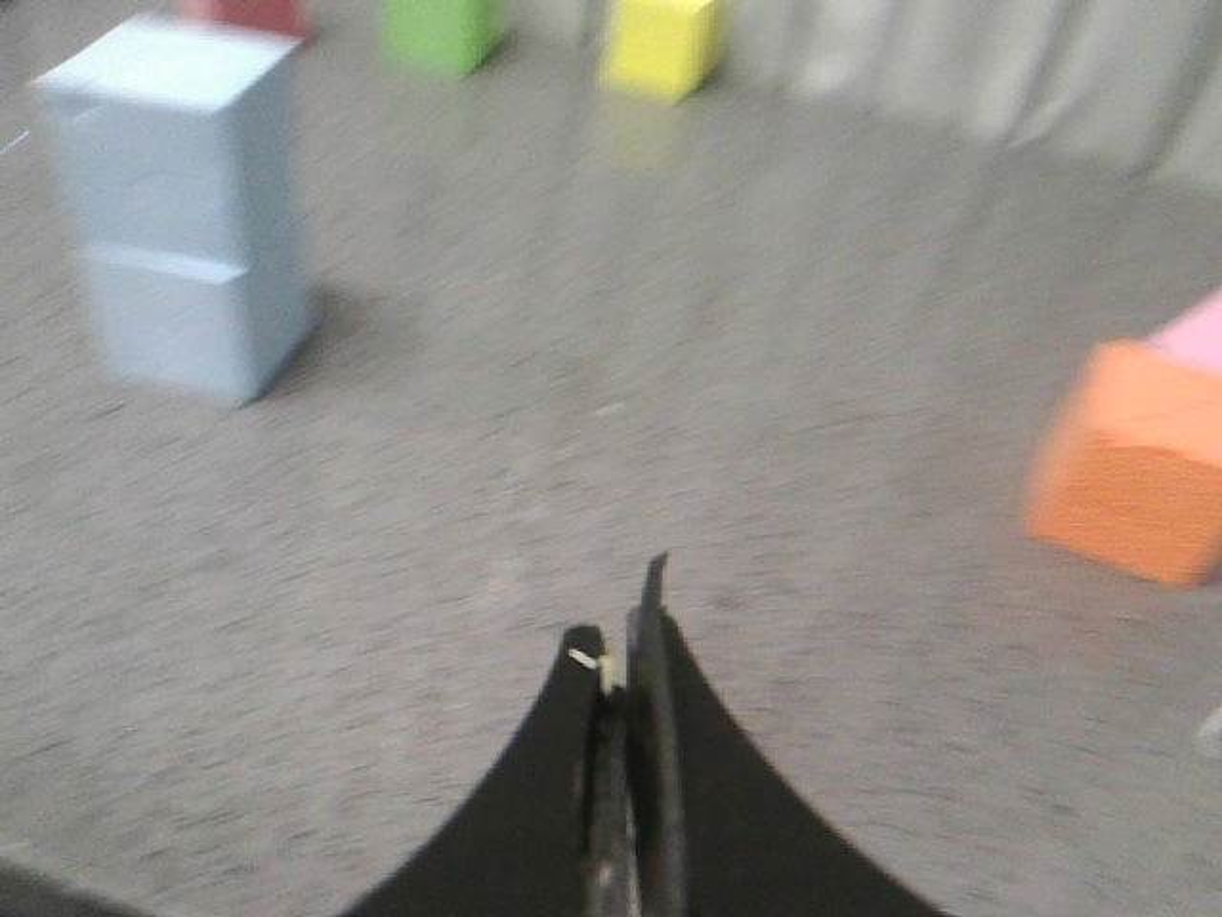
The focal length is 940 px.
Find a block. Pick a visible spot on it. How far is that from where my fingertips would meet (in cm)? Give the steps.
Where the fingertips would meet: pixel (628, 694), depth ≈ 11.7 cm
Block: pixel (1127, 482), depth ≈ 34.6 cm
Ahead = object depth - fingertip depth = 34.6 - 11.7 = 22.9 cm
Right of the fingertips ≈ 18.8 cm
Down from the fingertips ≈ -1.5 cm
Distance = √(ahead² + right² + down²) = √(22.9² + 18.8² + (-1.5)²) = 29.7 cm
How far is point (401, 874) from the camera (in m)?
0.067
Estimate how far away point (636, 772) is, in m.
0.096
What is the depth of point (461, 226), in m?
0.507
